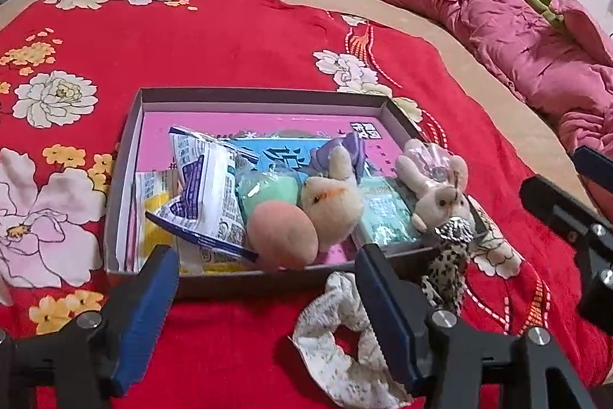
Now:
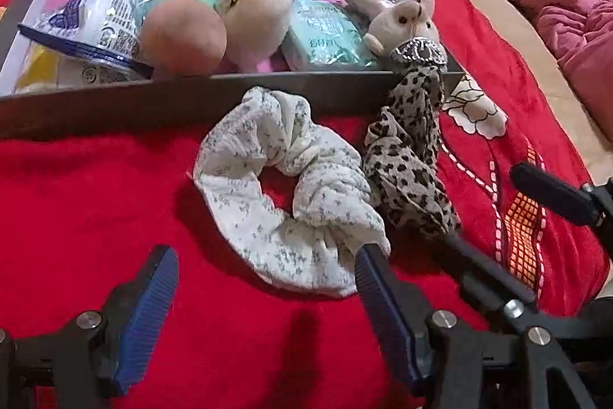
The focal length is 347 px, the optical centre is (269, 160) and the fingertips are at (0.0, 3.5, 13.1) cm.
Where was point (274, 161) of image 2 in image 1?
[344, 322]
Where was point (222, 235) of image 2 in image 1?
[312, 378]
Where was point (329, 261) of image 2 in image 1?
[382, 392]
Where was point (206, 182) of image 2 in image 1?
[301, 343]
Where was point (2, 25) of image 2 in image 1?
[112, 191]
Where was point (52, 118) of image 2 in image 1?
[179, 292]
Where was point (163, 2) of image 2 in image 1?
[267, 207]
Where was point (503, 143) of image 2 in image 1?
[517, 281]
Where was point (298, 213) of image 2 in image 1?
[362, 360]
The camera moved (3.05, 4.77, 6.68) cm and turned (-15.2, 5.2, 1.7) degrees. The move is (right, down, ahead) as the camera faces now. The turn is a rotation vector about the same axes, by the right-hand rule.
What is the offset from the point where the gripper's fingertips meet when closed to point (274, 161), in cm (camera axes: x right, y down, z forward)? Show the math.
Same point in image 1: (344, 322)
Lens distortion: too large to triangulate
Depth: about 16.9 cm
Right of the camera = (x - centre x) * depth / focal length = (274 - 269) * 16.9 / 347 = 0.2 cm
Down from the camera = (y - centre y) * depth / focal length = (161 - 160) * 16.9 / 347 = 0.0 cm
Offset = (right, down, depth) - fingertips = (0.2, 0.0, 16.9) - (0.0, 3.5, 13.1) = (0.2, -3.5, 3.8) cm
Between the fingers? no
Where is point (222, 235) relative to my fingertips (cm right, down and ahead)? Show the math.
Same point in image 1: (312, 378)
Lens distortion: too large to triangulate
Depth: about 13.9 cm
Right of the camera = (x - centre x) * depth / focal length = (222 - 269) * 13.9 / 347 = -1.9 cm
Down from the camera = (y - centre y) * depth / focal length = (235 - 160) * 13.9 / 347 = 3.0 cm
Offset = (right, down, depth) - fingertips = (-1.9, 3.0, 13.9) - (0.0, 3.5, 13.1) = (-1.9, -0.5, 0.8) cm
Between the fingers? maybe
